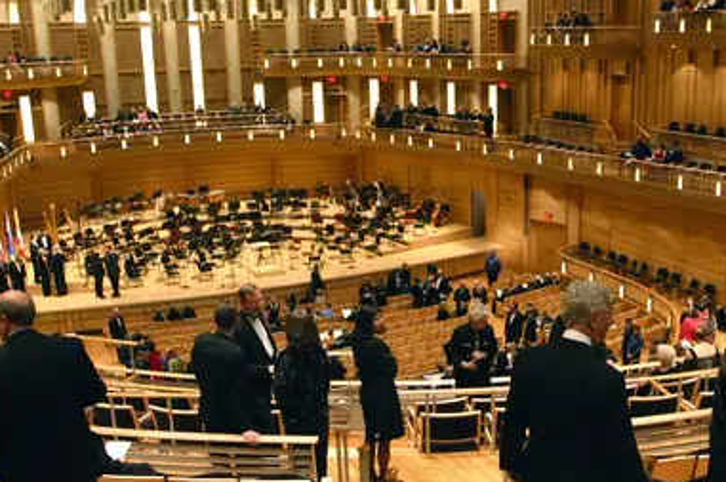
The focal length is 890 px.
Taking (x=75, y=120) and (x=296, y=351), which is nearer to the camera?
(x=296, y=351)

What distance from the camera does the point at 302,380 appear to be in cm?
634

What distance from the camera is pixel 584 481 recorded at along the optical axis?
11.5ft

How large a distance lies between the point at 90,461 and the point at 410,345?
48.9ft

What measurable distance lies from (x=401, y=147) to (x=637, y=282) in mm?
11606

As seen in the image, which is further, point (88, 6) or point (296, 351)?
point (88, 6)

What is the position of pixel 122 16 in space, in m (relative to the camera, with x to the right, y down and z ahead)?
(-8.65, -8.14, 33.79)

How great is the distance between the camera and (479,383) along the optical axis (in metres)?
10.5

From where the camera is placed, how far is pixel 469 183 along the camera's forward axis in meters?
31.7

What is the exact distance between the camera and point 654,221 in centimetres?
2351

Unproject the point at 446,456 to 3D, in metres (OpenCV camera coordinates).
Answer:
(0.86, 2.20, 8.92)

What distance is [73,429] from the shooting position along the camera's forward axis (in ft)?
14.2

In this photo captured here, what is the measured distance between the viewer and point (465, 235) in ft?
102

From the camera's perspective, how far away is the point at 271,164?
37770 millimetres

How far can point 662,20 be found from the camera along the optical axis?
22.9m

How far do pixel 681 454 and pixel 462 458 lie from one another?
3.07 m

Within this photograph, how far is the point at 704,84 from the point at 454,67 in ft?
36.3

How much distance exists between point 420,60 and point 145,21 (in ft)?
37.2

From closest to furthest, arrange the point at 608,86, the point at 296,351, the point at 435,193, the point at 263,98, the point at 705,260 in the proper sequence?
the point at 296,351
the point at 705,260
the point at 608,86
the point at 435,193
the point at 263,98

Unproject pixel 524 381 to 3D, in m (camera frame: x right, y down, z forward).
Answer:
(0.67, 0.58, 3.62)

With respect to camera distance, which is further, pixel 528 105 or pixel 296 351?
pixel 528 105

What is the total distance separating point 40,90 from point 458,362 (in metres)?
29.0

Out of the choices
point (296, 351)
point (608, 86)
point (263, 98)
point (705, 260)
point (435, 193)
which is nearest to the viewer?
point (296, 351)
